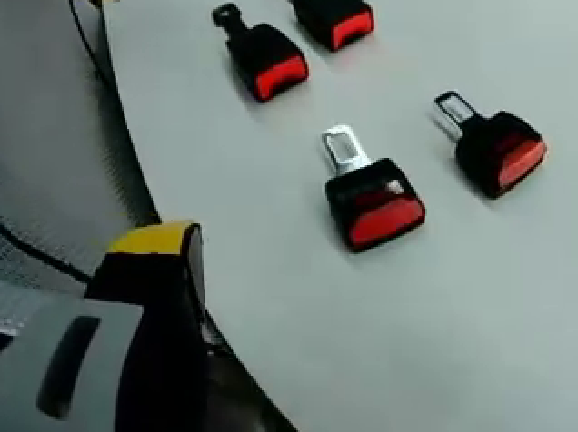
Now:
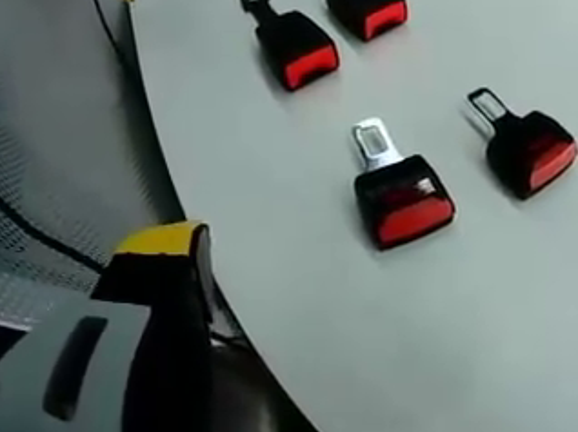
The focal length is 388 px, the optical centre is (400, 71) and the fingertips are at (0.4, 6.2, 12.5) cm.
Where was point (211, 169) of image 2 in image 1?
[186, 179]
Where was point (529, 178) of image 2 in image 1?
[498, 177]
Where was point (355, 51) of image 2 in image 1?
[324, 61]
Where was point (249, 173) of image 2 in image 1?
[223, 182]
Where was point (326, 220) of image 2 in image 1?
[299, 224]
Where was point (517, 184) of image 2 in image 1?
[486, 183]
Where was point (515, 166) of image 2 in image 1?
[484, 165]
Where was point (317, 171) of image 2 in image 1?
[289, 177]
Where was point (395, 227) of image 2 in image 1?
[367, 229]
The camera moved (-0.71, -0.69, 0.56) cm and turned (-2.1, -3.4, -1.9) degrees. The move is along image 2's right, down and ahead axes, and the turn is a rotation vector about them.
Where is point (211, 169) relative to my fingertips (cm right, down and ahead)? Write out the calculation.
Same point in image 1: (186, 179)
Lens distortion: too large to triangulate
Depth ≈ 25.6 cm
Right of the camera ≈ -14.0 cm
Down from the camera ≈ 7.3 cm
Offset = (right, down, depth) - fingertips = (-14.0, 7.3, 25.6) - (0.4, 6.2, 12.5) = (-14.4, 1.1, 13.1) cm
Between the fingers? no
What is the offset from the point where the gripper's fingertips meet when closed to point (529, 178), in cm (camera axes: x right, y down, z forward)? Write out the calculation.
Same point in image 1: (498, 177)
Lens distortion: too large to triangulate
Depth ≈ 24.0 cm
Right of the camera ≈ 8.5 cm
Down from the camera ≈ 7.1 cm
Offset = (right, down, depth) - fingertips = (8.5, 7.1, 24.0) - (0.4, 6.2, 12.5) = (8.1, 0.9, 11.5) cm
Between the fingers? no
